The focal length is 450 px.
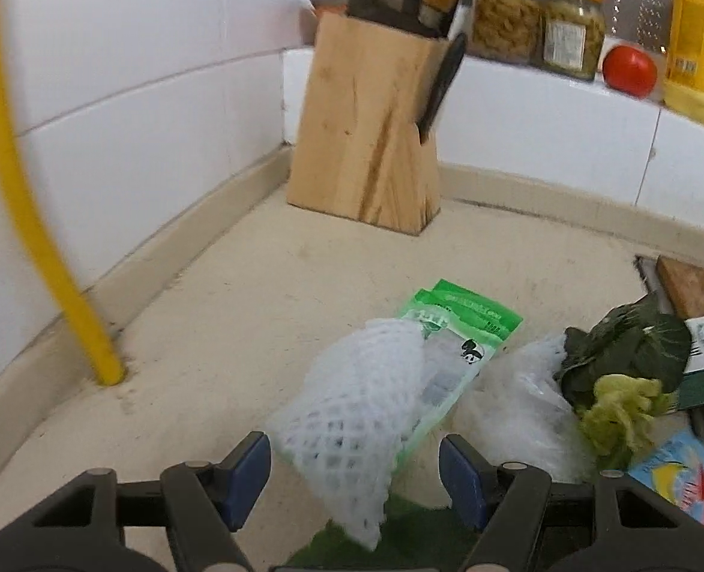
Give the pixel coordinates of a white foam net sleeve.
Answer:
[358,403]

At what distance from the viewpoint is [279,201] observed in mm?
507

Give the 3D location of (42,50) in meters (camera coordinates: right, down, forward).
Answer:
(-0.192, -0.156, 0.203)

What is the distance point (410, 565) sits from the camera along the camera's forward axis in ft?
0.551

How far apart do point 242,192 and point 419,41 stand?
0.791ft

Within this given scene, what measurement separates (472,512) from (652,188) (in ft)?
1.684

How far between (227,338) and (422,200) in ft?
0.782

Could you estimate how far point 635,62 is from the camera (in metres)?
0.396

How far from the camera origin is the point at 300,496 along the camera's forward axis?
0.693 ft

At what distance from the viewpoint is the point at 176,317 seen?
331 millimetres

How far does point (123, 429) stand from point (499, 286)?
31.5 centimetres

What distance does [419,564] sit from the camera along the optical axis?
0.168 meters

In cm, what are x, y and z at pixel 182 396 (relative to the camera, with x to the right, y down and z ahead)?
(-10.8, 6.8, 26.5)

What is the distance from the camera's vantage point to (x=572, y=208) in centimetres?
48.3

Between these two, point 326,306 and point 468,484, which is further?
point 326,306

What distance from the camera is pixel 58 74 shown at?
223 millimetres

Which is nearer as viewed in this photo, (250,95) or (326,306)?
(326,306)
